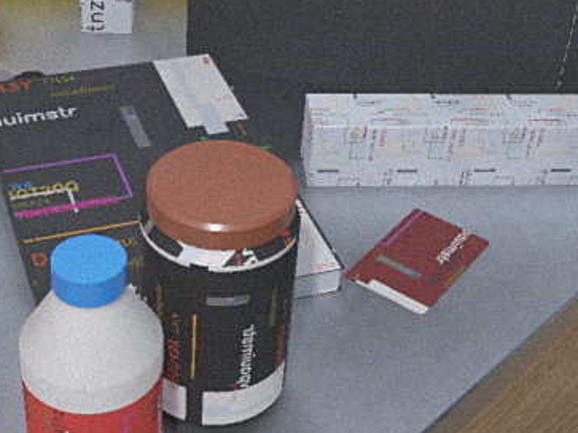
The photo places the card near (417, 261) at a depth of 69.9 centimetres.
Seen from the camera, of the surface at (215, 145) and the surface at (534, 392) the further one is the surface at (534, 392).
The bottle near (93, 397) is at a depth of 47.1 centimetres.
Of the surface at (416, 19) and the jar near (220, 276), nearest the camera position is the jar near (220, 276).
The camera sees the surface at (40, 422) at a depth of 49.0 centimetres.
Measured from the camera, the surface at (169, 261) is 52.4 centimetres away.
